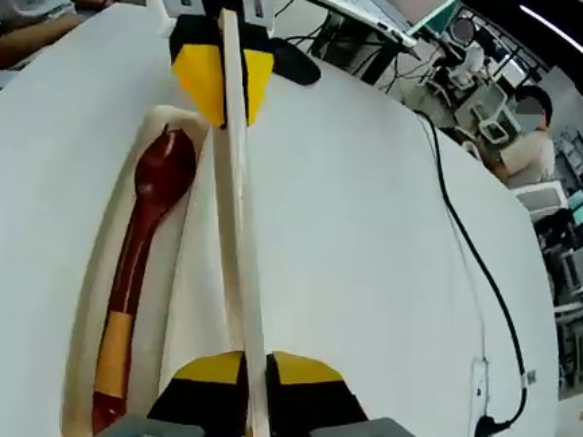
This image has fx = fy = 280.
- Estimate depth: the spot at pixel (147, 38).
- 0.273 m
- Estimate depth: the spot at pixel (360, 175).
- 0.301 m
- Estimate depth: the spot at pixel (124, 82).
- 0.222 m
